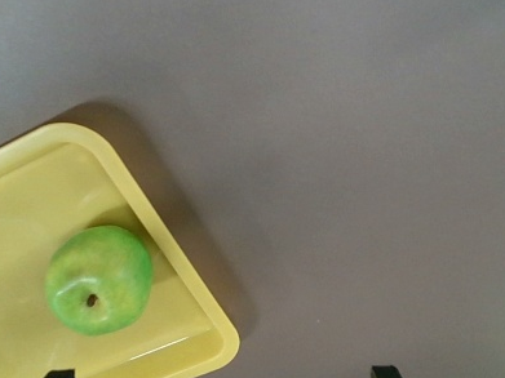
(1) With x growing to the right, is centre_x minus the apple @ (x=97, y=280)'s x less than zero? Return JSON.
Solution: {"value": "no"}
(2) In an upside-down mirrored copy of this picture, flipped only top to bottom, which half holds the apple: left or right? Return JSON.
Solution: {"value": "left"}
